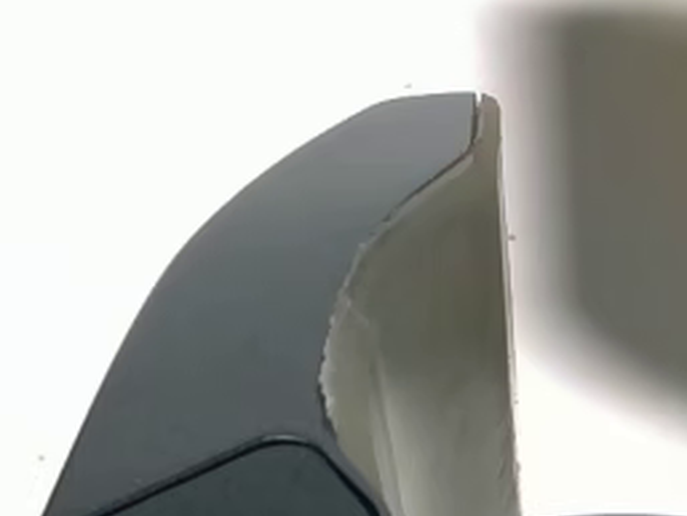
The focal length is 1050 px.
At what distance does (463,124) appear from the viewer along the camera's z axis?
0.106 m

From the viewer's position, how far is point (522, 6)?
0.155m

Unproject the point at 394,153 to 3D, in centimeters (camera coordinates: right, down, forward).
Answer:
(0.5, -1.0, 10.3)

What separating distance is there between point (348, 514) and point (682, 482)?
0.153 metres

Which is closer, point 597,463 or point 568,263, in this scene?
point 568,263

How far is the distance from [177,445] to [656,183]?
0.355 feet

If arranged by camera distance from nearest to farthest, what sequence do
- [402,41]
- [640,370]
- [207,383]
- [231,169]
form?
1. [207,383]
2. [402,41]
3. [640,370]
4. [231,169]

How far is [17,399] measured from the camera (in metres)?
0.317

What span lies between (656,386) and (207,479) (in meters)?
0.135

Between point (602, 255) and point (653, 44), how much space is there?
43 mm

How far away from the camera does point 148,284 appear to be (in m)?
0.250

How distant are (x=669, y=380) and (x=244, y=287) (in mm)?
122

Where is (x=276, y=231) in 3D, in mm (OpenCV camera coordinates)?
(-6, -2, 95)

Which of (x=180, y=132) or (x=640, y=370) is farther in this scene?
(x=180, y=132)

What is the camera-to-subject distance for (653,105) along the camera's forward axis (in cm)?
15.5

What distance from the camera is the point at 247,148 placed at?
0.205 meters

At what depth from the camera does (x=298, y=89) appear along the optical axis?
0.619 ft

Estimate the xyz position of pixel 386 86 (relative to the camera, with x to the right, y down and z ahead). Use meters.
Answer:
(0.008, -0.029, 0.178)

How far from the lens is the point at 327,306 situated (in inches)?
3.36

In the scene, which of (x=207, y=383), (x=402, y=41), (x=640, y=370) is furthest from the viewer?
(x=640, y=370)

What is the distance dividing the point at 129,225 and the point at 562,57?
0.117m

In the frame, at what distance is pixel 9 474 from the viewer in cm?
35.3
